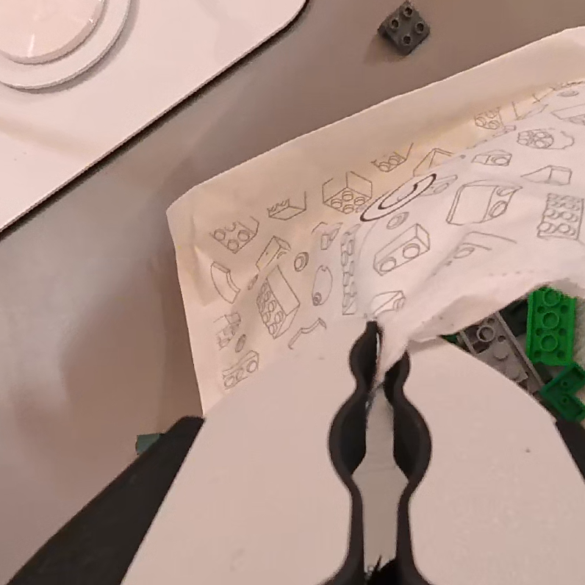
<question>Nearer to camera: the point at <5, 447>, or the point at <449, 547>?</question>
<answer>point at <449, 547></answer>
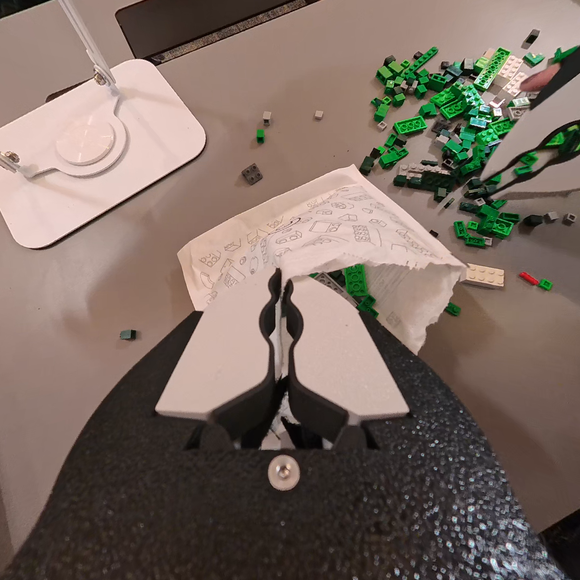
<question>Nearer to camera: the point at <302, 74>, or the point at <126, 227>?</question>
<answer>point at <126, 227></answer>
